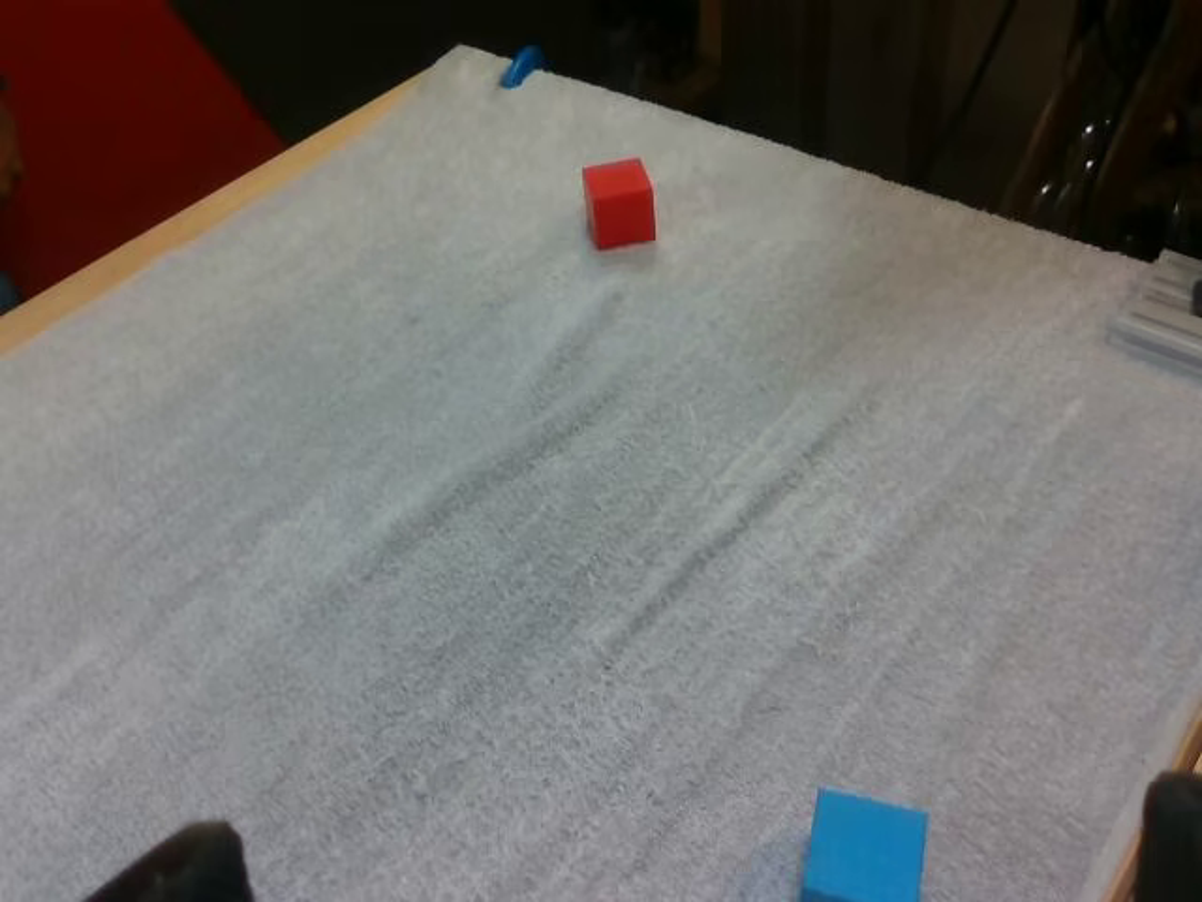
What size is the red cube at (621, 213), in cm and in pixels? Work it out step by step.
True span ≈ 4.7 cm
Edges: (613, 164), (627, 243)
Span in pixels = sqrt((627 - 613)^2 + (243 - 164)^2) = 80 px
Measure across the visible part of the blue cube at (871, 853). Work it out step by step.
True span ≈ 3.7 cm
Edges: (811, 844), (922, 861)
Span in pixels = sqrt((922 - 811)^2 + (861 - 844)^2) = 112 px
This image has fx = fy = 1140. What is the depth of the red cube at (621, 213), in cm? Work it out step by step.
Depth = focal length * true span / span in pixels = 1140 * 4.7 / 80 = 67.0 cm
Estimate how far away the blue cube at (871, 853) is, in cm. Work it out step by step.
Depth = focal length * true span / span in pixels = 1140 * 3.7 / 112 = 37.7 cm
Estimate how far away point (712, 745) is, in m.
0.435
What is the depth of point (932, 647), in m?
0.453
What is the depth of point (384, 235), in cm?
68.6
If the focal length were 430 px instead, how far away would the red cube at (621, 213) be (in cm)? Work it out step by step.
Depth = focal length * true span / span in pixels = 430 * 4.7 / 80 = 25.3 cm
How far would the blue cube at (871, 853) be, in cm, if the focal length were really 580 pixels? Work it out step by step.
Depth = focal length * true span / span in pixels = 580 * 3.7 / 112 = 19.2 cm
